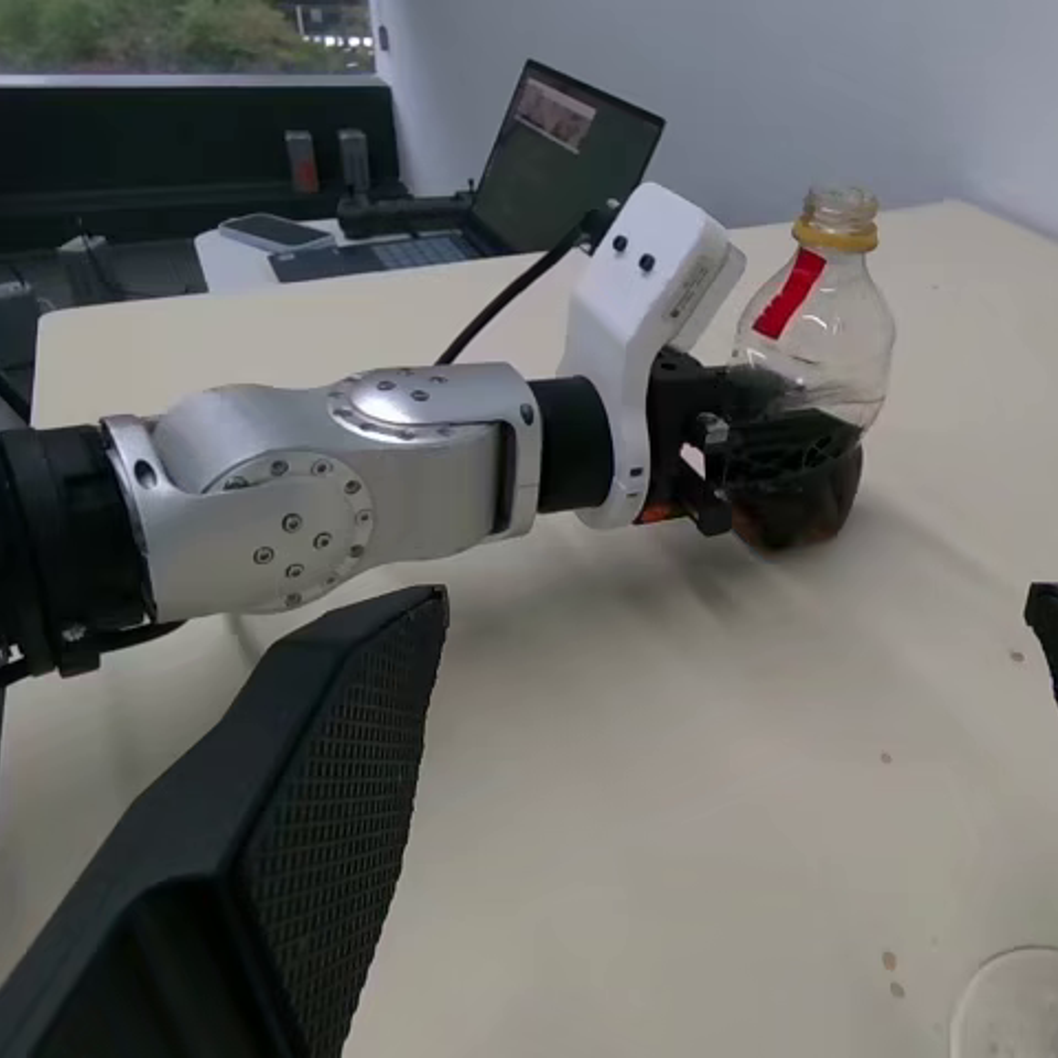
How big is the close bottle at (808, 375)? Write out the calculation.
Physical span: about 14.8 cm
Opposite edges: (779, 549), (839, 191)
Span in the image = sqrt((839 - 779)^2 + (549 - 191)^2) = 363 px
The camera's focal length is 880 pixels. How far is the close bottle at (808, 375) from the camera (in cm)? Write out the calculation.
Depth = focal length * physical span / span in the image = 880 * 14.8 / 363 = 35.9 cm
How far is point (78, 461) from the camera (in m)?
0.234
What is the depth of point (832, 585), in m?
0.382
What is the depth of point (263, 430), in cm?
24.6
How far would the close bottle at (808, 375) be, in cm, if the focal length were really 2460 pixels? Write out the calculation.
Depth = focal length * physical span / span in the image = 2460 * 14.8 / 363 = 100.3 cm
